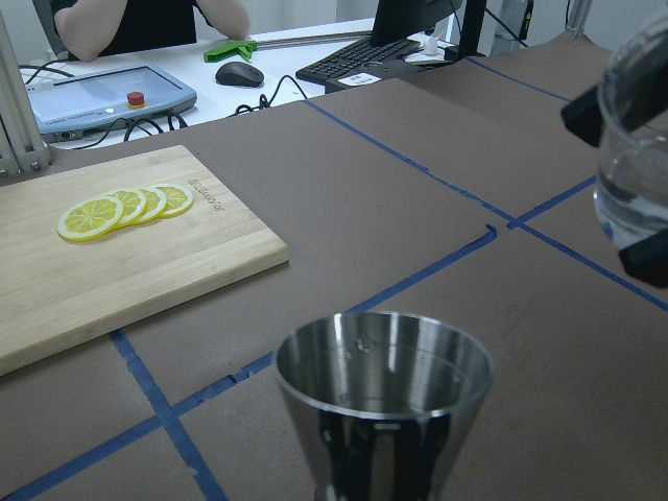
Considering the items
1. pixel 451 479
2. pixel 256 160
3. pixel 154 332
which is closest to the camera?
pixel 451 479

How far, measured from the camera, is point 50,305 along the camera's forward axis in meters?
0.366

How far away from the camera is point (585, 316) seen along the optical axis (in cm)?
41.5

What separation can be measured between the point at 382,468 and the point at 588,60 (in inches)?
46.10

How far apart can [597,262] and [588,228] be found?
2.44 inches

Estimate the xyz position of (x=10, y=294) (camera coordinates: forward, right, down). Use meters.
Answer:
(0.372, -0.249, 0.032)

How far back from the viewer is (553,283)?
0.448 m

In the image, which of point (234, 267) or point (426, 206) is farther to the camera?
point (426, 206)

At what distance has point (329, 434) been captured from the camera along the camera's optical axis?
9.9cm

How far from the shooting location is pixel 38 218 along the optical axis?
44.8 cm

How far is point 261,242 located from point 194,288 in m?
0.076

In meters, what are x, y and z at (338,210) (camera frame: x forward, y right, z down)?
(0.522, 0.004, -0.046)

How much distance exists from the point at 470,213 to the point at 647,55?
1.347 feet

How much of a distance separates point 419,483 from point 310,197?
452 mm

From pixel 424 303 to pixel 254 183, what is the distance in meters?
0.251

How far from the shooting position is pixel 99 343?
36.2 centimetres

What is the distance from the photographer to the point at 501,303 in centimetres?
42.3

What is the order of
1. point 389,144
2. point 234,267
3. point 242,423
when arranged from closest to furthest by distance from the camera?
point 242,423
point 234,267
point 389,144

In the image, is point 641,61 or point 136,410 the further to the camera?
point 136,410

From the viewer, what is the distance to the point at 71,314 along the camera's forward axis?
0.360 meters

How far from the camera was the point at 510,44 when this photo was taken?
1161 mm

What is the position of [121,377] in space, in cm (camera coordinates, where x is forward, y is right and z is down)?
(34.0, -14.9, 8.7)

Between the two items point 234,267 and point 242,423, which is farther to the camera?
point 234,267
